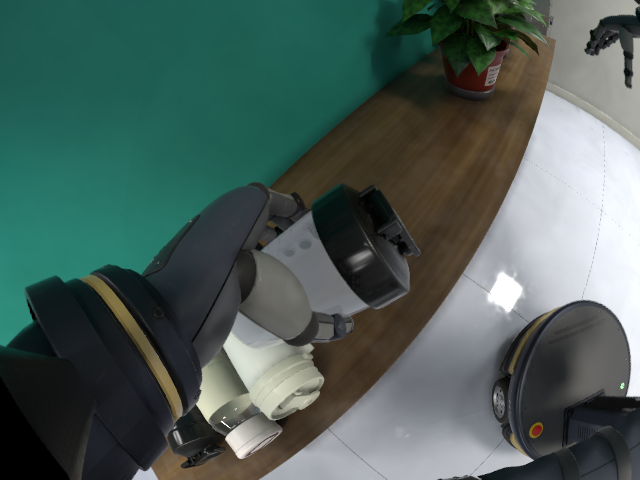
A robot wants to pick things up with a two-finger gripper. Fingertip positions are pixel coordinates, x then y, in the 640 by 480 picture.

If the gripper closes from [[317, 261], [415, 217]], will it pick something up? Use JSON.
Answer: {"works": true}

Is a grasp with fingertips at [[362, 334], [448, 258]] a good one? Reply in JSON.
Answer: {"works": false, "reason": "slips"}

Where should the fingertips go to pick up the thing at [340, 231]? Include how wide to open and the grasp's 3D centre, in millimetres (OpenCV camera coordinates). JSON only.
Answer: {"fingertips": [[319, 272], [414, 214]], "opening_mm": 72, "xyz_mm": [30, 2, 156]}

